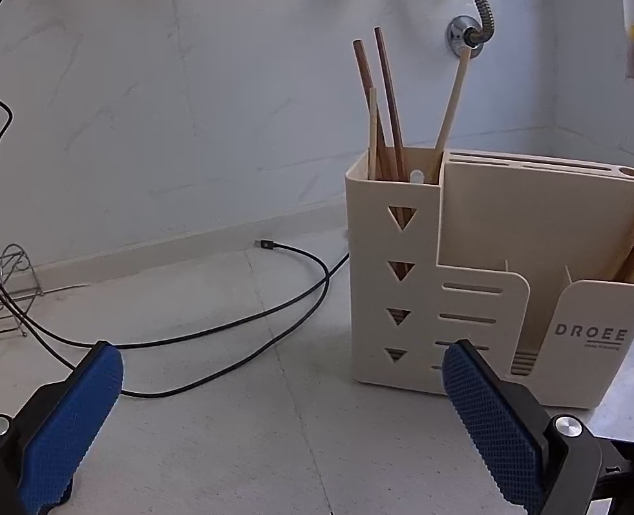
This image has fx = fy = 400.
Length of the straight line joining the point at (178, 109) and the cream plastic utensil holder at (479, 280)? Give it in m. Approximately 0.373 m.
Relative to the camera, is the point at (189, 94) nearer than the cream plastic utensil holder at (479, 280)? No.
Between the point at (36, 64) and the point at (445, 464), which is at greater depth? The point at (36, 64).
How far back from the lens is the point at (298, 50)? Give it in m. Approximately 0.427 m.
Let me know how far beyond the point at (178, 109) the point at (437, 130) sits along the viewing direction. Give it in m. Approximately 0.116 m.
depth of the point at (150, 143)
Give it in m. Approximately 0.428 m.
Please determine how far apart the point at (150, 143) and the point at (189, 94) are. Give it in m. Approximately 0.074 m.
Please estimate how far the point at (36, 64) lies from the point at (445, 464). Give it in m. Approximately 0.557 m.
